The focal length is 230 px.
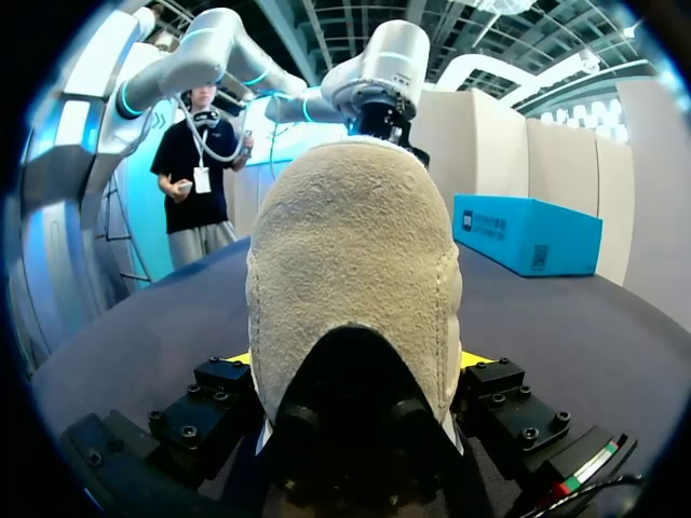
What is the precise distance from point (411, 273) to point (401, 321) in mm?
15

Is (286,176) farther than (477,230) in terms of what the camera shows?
No

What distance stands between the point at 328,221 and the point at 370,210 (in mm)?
13

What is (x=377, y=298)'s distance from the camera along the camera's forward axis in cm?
6.4

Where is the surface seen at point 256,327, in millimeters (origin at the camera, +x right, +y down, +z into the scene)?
(-35, 21, 68)

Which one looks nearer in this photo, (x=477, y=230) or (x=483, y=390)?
(x=483, y=390)

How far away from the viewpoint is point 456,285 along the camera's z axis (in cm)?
7.4

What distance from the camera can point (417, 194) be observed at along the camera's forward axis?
0.070 metres

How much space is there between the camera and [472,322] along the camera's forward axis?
0.673 ft

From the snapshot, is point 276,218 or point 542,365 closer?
point 276,218

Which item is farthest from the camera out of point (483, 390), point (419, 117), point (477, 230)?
point (419, 117)

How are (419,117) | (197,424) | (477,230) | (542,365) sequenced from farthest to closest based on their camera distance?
(419,117)
(477,230)
(542,365)
(197,424)

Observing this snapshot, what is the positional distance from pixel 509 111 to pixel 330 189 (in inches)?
90.56

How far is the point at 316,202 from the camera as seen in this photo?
0.068 meters

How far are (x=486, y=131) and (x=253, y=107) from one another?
1.973m

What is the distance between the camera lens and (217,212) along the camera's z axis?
93.3 cm

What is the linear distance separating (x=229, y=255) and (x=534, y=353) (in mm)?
534

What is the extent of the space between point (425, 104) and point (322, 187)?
2024 mm

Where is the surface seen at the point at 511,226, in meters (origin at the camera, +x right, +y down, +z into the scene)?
(0.292, -0.077, 0.367)

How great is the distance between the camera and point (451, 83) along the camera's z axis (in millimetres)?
3386

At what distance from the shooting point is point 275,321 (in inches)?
2.61

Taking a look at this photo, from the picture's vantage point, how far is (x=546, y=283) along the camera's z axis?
0.301 m

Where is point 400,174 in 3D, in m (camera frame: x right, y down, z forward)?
(0.013, -0.030, 0.069)
